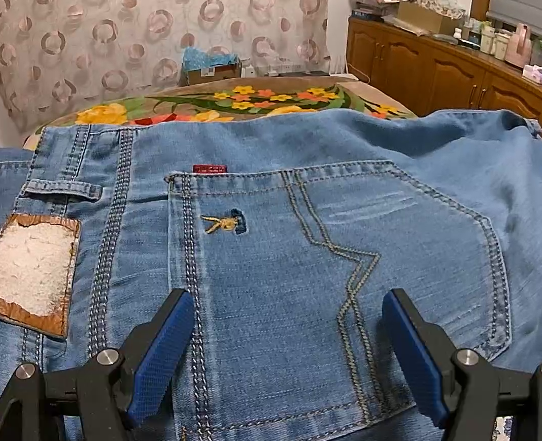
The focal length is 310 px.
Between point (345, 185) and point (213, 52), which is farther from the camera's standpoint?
point (213, 52)

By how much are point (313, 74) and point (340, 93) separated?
813mm

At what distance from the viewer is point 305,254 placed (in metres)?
0.15

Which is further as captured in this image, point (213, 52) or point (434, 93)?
point (213, 52)

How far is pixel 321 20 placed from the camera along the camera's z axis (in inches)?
67.33

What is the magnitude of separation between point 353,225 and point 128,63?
1.84m

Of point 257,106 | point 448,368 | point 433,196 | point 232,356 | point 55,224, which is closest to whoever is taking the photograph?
point 448,368

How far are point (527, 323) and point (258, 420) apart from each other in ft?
0.45

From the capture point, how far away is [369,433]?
3.67 inches

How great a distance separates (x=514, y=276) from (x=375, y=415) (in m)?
0.11

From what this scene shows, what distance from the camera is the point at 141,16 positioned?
4.507ft

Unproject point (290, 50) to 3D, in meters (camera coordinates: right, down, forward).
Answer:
(0.114, -1.076, 1.790)

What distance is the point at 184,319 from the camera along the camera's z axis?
0.10 meters

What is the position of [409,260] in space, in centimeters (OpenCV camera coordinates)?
(7.0, 2.1, 14.7)

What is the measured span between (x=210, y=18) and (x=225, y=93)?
32.38 inches

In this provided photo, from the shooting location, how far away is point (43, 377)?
6.1cm

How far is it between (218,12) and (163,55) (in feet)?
1.32

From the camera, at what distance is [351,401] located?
0.335 ft

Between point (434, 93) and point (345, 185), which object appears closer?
point (345, 185)

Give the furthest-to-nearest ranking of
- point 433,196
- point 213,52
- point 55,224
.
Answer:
point 213,52 → point 433,196 → point 55,224

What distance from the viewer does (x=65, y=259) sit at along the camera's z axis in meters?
0.14

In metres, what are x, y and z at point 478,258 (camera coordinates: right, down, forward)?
(0.112, 0.021, 0.144)

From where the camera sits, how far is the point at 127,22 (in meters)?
1.36
